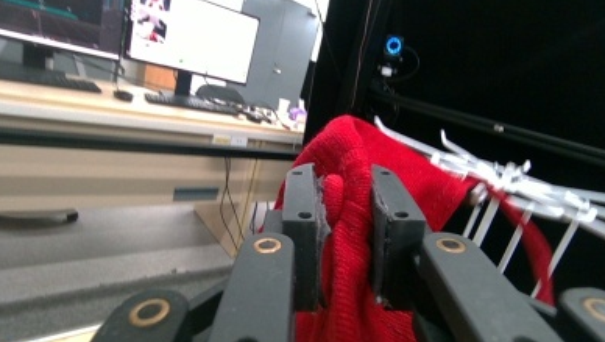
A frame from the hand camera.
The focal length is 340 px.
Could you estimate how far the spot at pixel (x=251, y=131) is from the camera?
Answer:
157 cm.
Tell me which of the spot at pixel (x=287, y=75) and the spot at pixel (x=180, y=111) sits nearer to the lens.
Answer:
The spot at pixel (x=180, y=111).
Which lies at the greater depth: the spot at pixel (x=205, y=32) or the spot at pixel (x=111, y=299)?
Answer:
The spot at pixel (x=205, y=32).
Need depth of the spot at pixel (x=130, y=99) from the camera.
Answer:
140 cm.
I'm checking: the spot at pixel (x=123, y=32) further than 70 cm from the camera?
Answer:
Yes.
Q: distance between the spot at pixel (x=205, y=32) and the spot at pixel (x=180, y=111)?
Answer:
45 cm.
